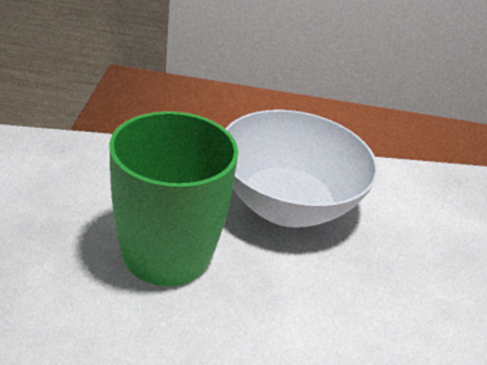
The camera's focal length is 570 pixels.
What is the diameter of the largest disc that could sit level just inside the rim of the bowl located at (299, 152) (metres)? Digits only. 0.096
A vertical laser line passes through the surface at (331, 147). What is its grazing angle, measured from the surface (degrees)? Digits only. 28
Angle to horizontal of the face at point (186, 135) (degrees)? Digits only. 89
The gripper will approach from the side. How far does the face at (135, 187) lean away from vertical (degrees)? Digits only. 0
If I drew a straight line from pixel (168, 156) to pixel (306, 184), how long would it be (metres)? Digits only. 0.105
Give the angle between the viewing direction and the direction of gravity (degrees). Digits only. 52
